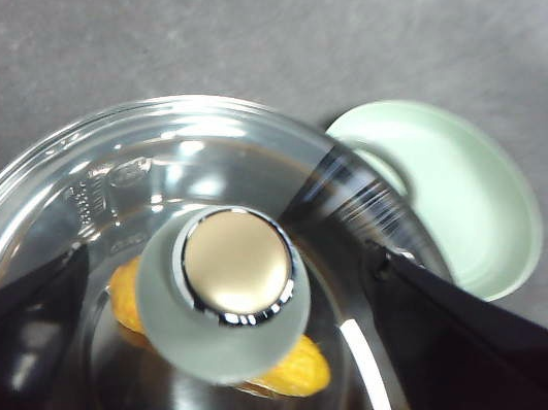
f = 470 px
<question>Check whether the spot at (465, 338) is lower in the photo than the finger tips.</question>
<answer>Yes.</answer>
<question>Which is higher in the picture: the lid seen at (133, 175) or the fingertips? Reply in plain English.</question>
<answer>In the picture, the lid seen at (133, 175) appears higher than the fingertips.</answer>
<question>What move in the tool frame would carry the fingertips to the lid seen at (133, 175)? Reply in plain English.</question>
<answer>You'd move 5.5 cm to the left, 3.3 cm down and 14.5 cm forward.</answer>
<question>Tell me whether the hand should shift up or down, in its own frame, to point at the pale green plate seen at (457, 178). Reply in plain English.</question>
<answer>It's down.</answer>
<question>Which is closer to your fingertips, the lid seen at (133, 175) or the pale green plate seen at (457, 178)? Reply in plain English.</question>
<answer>Pretty sure it's the lid.</answer>
